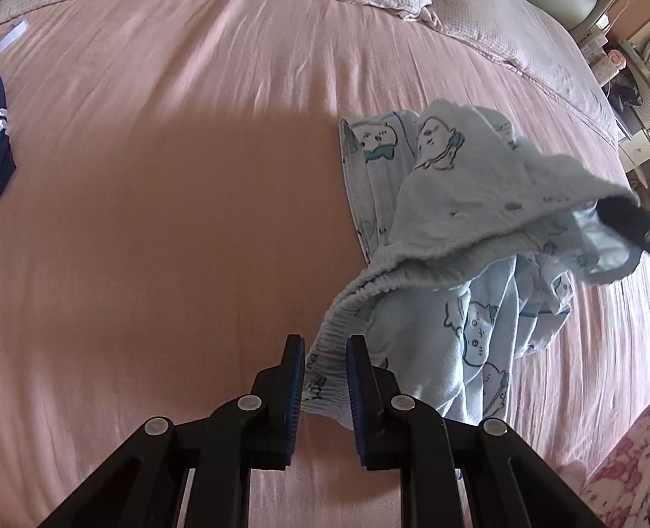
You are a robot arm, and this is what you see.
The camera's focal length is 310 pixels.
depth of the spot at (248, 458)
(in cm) 6.2 cm.
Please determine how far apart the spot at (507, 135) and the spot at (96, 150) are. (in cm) 22.6 cm.
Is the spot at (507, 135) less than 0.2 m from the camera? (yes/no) Yes.
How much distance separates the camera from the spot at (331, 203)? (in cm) 17.2 cm.
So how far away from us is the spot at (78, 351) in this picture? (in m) 0.108 m.
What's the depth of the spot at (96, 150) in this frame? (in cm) 13.7 cm.
